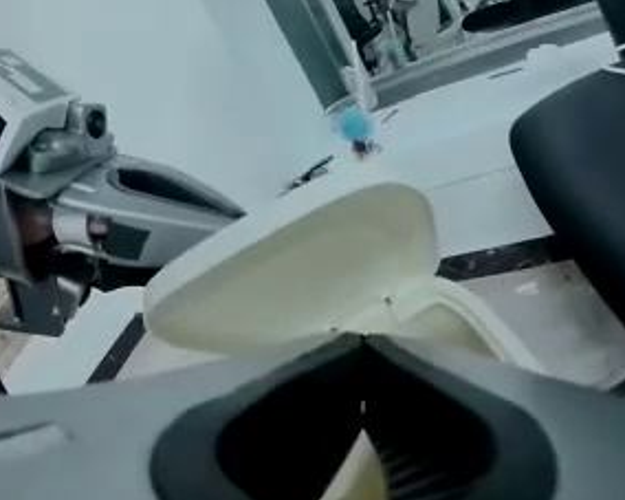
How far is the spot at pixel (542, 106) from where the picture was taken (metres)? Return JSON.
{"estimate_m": 0.320}
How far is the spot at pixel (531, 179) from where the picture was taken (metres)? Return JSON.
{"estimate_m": 0.313}
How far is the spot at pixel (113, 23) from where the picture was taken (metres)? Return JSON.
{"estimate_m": 0.537}
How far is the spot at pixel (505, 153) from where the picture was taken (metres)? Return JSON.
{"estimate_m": 0.512}
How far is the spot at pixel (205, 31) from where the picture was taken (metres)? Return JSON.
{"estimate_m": 0.524}
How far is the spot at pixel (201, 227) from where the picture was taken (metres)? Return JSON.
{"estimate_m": 0.175}
